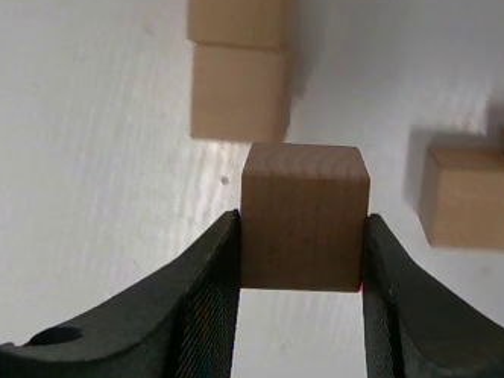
Operator: For someone standing opposite the camera and facing it, is the plain cube located at (471, 182) to their right or left of the block located at (302, 193)?
Robot: left
Operator: Seen from the reverse side of a transparent slide of this photo, which side of the block located at (302, 193) is the plain cube located at (471, 182) on: left or right?
Robot: left
